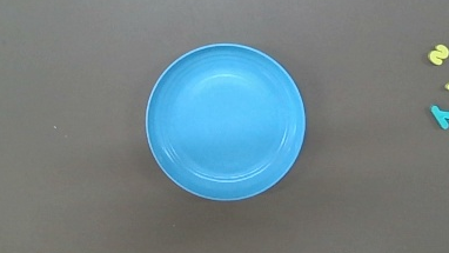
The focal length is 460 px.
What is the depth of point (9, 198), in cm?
60.5
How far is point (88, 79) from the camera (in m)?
0.584
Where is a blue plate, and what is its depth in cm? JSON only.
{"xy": [225, 120], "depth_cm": 58.3}
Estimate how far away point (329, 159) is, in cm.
59.4
